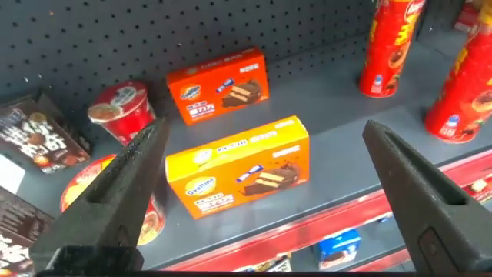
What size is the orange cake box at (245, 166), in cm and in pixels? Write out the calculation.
Real size: about 17.1 cm
Edge pixels: (174, 190), (308, 146)
Size in the image = sqrt((308 - 174)^2 + (190 - 146)^2) = 141 px
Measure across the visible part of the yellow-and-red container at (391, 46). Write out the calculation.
Real size: about 6.4 cm
Edge pixels: (369, 39), (407, 52)
Size in the image = sqrt((407 - 369)^2 + (52 - 39)^2) = 40 px
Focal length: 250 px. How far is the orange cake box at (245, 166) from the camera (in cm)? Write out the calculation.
Distance from the camera = focal length * real size / size in the image = 250 * 17.1 / 141 = 30.3 cm
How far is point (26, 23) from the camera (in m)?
0.342
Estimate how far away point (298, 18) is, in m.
0.461
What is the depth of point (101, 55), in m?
0.402
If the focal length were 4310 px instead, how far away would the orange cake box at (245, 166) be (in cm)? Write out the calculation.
Distance from the camera = focal length * real size / size in the image = 4310 * 17.1 / 141 = 522.7 cm
